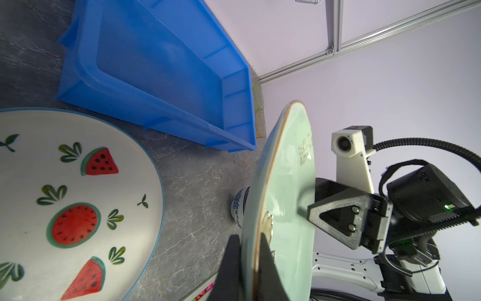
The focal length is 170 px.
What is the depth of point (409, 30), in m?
0.73
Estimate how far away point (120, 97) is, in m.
0.17
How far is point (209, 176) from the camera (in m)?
0.41
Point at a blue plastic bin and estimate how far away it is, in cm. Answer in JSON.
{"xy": [156, 67], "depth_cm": 31.6}
